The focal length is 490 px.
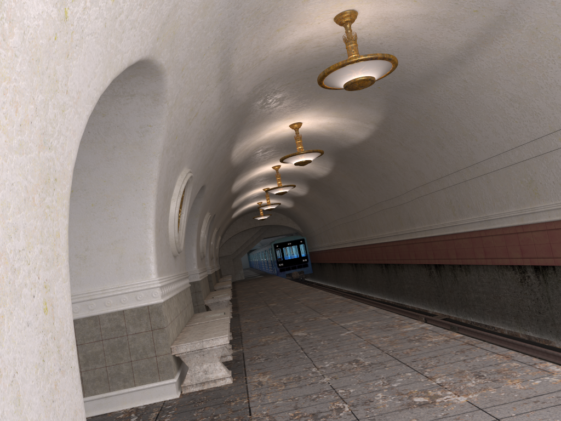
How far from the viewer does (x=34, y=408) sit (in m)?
1.78

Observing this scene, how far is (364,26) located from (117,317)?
4.75 metres

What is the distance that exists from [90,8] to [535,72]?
5765 mm

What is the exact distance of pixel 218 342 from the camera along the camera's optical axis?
512 centimetres

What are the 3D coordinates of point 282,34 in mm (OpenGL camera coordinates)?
(30, 2151, -5951)

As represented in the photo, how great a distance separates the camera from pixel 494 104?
730 centimetres

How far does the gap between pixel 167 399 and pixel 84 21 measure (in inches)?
152

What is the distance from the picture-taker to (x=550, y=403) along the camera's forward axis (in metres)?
3.08

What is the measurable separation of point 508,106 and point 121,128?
5.50 metres

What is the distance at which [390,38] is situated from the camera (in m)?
6.82

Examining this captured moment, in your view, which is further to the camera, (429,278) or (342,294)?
(342,294)

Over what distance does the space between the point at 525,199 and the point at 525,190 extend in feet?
0.52

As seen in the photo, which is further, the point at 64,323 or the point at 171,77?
the point at 171,77

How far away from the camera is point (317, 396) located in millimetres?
4136

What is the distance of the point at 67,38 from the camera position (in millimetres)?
2154

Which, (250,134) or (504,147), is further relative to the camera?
(250,134)

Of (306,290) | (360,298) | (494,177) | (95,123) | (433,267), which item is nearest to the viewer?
(95,123)

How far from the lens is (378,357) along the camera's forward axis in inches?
198

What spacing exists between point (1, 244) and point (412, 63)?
6916 millimetres

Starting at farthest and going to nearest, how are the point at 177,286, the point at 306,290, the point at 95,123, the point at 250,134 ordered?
the point at 306,290
the point at 250,134
the point at 177,286
the point at 95,123

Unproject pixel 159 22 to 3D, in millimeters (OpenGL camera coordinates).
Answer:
(-822, 1276, -3305)

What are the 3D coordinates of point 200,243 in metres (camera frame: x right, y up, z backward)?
(-2.01, -0.83, -12.16)

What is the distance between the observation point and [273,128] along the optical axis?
10638 mm
